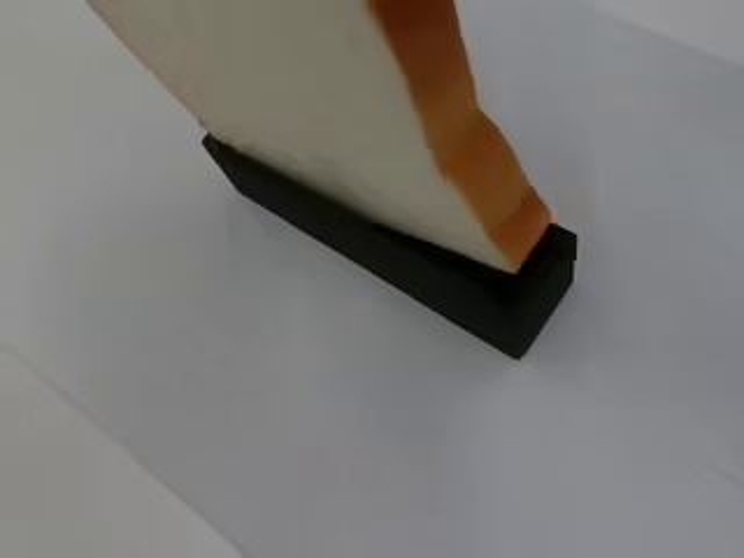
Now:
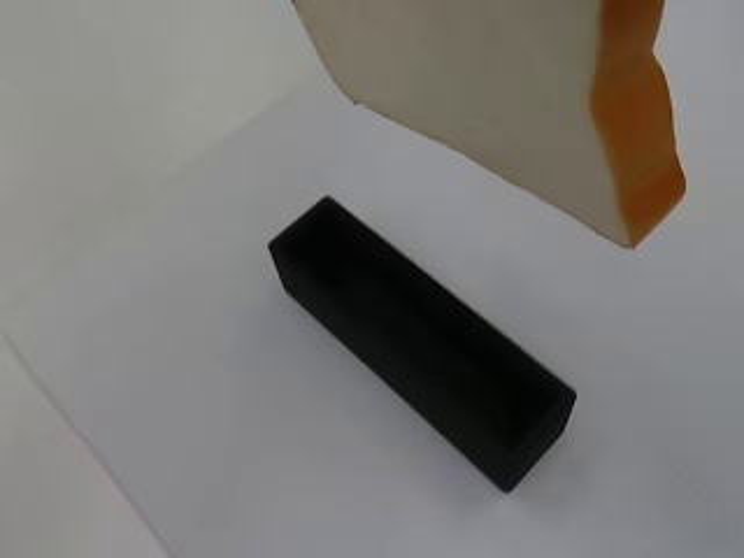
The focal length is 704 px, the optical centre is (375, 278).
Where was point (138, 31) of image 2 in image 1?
out of view
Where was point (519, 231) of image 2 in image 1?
[491, 81]
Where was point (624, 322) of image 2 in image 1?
[622, 161]
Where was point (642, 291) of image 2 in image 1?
[638, 123]
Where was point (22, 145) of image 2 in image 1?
out of view
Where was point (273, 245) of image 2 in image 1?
[211, 146]
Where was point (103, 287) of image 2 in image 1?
[44, 229]
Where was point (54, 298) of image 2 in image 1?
out of view
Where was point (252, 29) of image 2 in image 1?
out of view
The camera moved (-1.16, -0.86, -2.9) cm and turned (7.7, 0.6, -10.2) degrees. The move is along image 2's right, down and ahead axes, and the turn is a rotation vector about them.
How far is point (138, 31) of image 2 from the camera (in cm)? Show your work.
In image 1: out of view, so can't triangulate
Estimated depth ≈ 40.1 cm
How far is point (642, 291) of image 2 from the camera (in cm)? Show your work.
In image 1: (638, 123)
Lens distortion: small
With the camera's turn undone = (638, 123) rotated by (-7.7, -0.6, 10.2) degrees = (640, 267)
Parallax in y = 267 - 291 = -24 px
Pixels from centre = 267 - 278 = -11 px
Depth = (focal length × move down - pixels from centre × move ahead) / parallax = (704 × (-0.86) - (-11) × (-2.9)) / (-24) = (-605.44 - 31.9) / (-24) = -637.34 / (-24) = 26.6 cm
